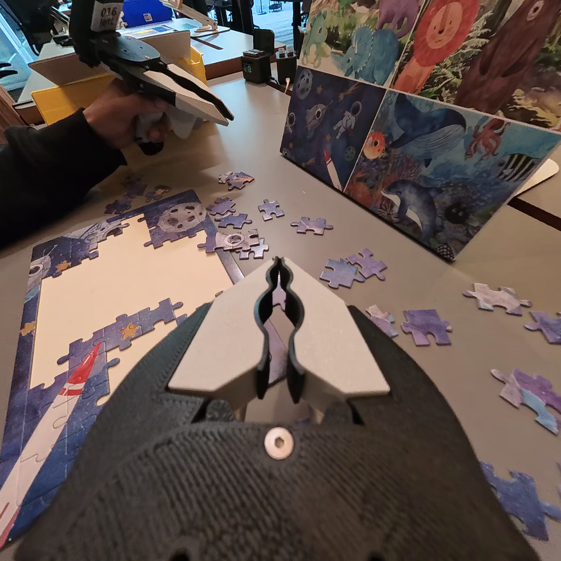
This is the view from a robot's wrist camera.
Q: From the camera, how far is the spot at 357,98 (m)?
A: 0.267
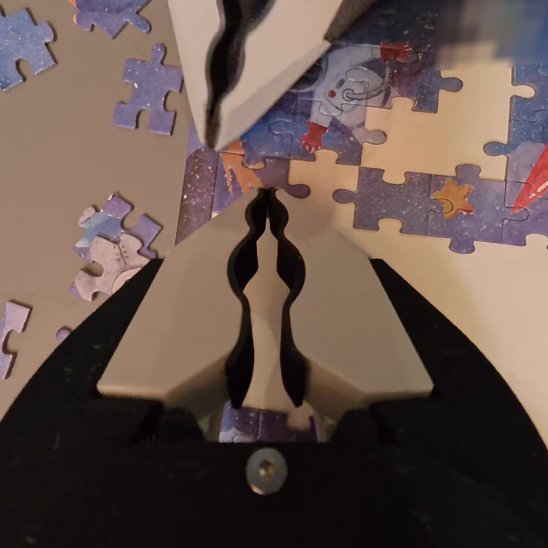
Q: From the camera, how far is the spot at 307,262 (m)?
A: 0.097
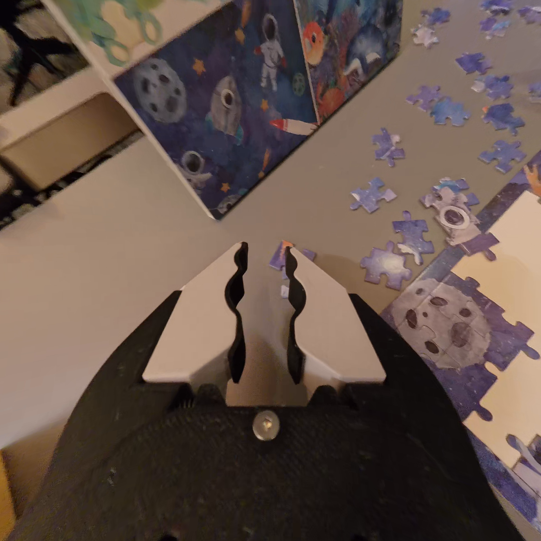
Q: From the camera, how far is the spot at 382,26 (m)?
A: 0.235
